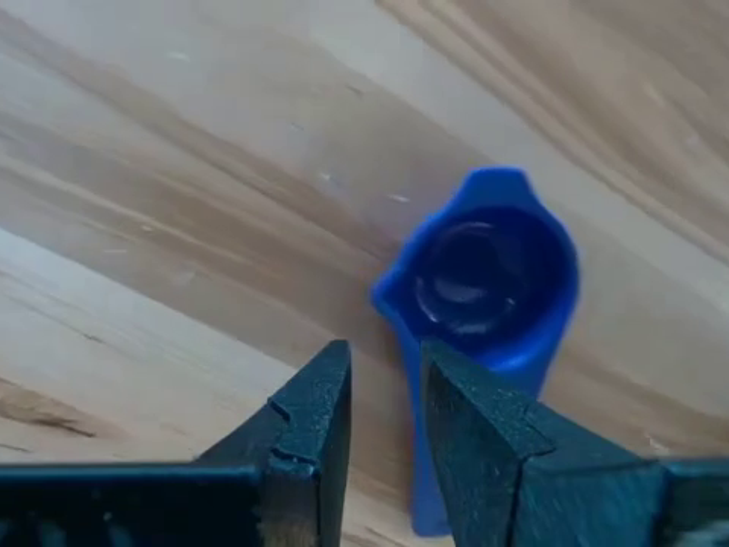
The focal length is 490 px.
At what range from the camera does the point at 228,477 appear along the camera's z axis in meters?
0.034

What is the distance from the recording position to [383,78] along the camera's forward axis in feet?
0.465

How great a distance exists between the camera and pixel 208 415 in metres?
0.161

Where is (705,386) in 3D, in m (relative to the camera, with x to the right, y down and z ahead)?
(0.128, 0.043, 0.189)

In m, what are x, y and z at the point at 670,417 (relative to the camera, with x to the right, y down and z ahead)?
(0.116, 0.055, 0.191)

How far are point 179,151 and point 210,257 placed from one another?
0.032 m

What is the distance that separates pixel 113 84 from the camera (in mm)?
131

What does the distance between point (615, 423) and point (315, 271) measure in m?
0.128

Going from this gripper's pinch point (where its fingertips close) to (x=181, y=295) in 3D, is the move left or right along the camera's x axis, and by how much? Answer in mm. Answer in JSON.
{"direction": "left", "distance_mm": 62}

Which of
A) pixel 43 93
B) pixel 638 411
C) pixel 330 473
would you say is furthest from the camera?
pixel 638 411

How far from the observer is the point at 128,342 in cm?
15.0

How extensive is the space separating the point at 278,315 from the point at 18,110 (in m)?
0.092

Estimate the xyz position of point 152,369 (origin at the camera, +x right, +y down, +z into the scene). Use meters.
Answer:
(-0.068, 0.031, 0.154)

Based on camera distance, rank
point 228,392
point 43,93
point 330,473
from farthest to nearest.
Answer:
1. point 228,392
2. point 43,93
3. point 330,473

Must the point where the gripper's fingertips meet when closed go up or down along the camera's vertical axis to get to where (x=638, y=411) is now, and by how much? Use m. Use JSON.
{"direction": "down", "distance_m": 0.033}

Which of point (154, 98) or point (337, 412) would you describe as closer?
point (337, 412)

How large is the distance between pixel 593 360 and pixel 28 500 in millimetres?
180

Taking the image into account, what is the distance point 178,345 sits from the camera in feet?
0.503

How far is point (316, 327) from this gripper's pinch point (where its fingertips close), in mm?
54

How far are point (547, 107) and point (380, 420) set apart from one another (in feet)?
0.377

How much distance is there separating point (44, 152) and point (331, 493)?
0.123 metres

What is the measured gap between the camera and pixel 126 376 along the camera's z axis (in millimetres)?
153

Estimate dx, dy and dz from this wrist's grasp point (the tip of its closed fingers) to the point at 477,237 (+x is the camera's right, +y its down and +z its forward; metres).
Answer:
(0.028, -0.030, 0.039)

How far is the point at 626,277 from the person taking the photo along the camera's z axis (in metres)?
0.172

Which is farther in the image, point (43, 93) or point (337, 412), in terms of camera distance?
point (43, 93)

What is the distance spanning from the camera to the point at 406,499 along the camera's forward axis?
18.3cm

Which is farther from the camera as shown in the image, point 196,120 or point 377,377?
point 377,377
